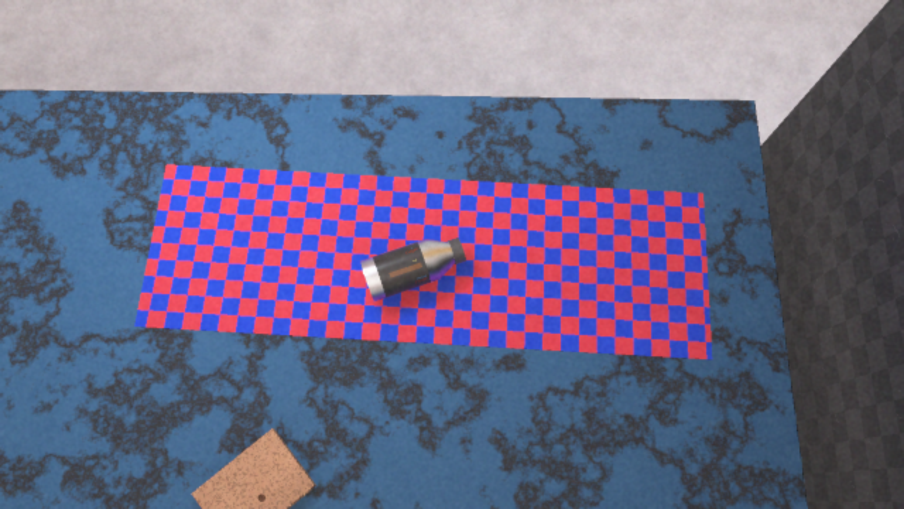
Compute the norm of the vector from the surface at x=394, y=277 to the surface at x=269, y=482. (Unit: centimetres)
about 26 cm

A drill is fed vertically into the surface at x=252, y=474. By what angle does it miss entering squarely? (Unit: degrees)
about 0 deg

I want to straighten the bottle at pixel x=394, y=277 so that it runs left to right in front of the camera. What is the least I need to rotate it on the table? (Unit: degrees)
about 20 deg

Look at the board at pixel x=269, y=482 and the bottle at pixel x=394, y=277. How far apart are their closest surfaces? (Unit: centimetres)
about 18 cm

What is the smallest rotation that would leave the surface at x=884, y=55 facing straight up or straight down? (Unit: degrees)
about 90 deg

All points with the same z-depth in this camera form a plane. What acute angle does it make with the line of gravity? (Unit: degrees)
about 72 deg

